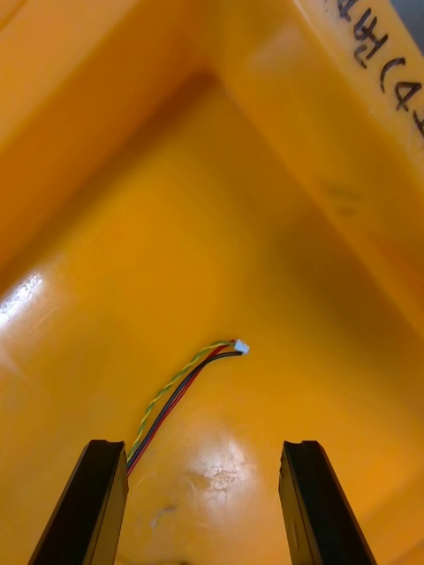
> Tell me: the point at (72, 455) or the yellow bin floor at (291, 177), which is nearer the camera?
yellow bin floor at (291, 177)
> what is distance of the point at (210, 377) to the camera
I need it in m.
0.166
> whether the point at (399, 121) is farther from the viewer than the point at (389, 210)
no
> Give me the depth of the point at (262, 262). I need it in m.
0.155
